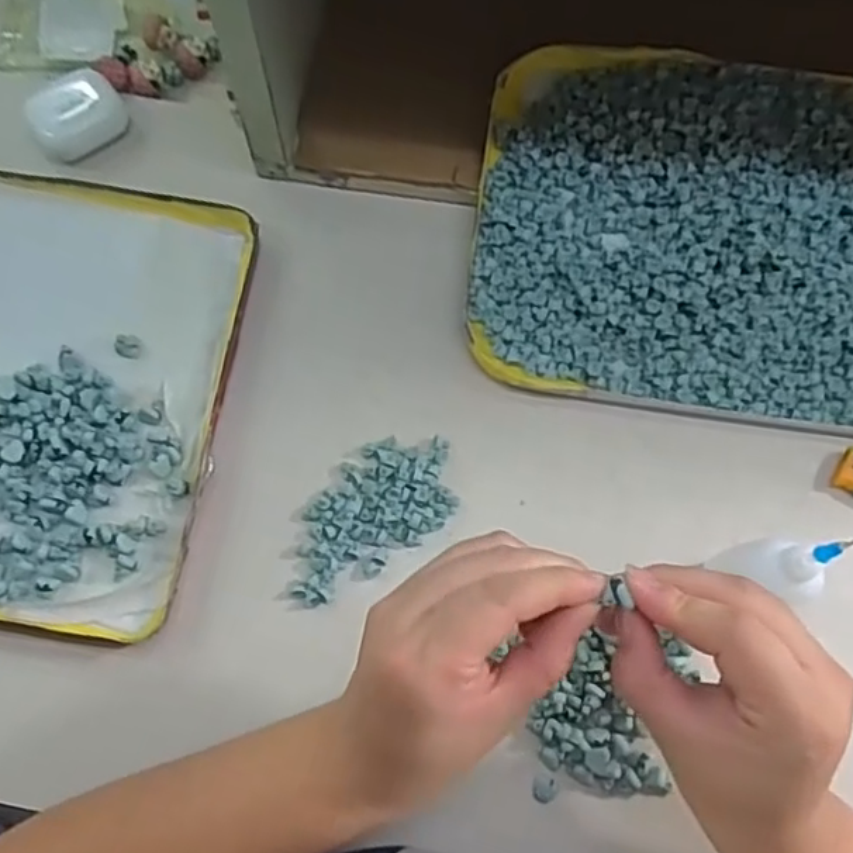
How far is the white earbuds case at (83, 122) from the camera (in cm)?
47.2
